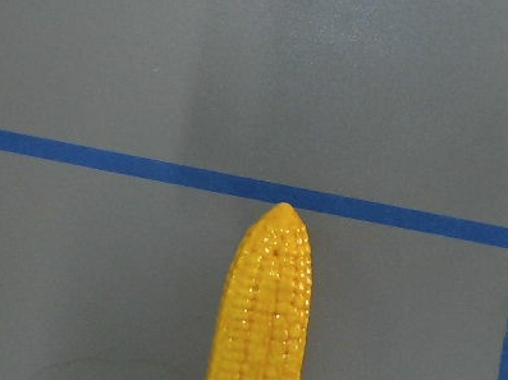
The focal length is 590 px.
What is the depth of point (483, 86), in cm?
30.2
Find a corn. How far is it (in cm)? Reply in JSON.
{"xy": [255, 365], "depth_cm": 24.5}
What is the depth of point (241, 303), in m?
0.25
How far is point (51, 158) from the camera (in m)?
0.29
